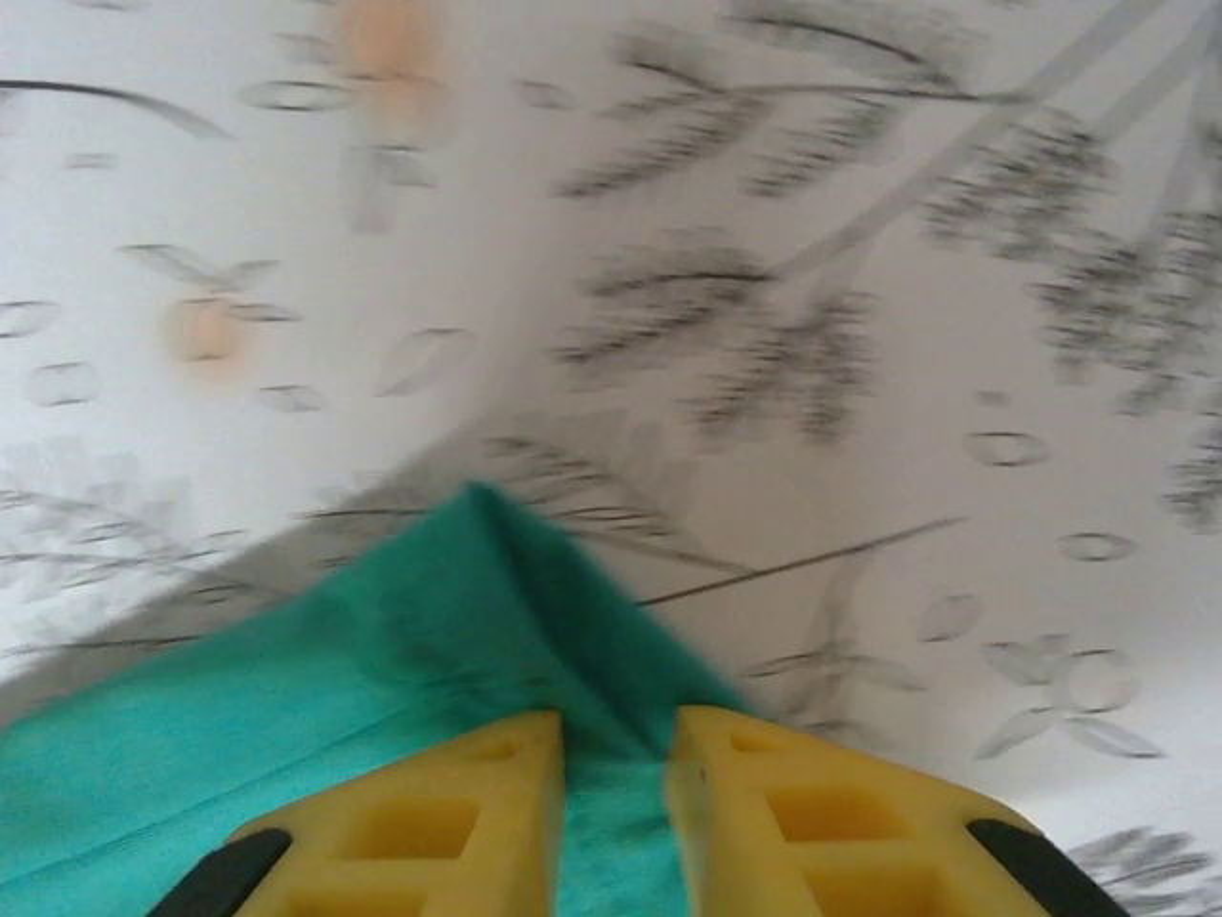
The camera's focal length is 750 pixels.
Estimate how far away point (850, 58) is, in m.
0.080
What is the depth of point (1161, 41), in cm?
7.6
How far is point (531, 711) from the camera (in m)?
0.089
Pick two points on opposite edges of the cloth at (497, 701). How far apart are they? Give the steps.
Actual size: about 9.2 cm
Endpoints: (67, 701), (739, 701)
Size in the image = 739 - 67 = 672 px
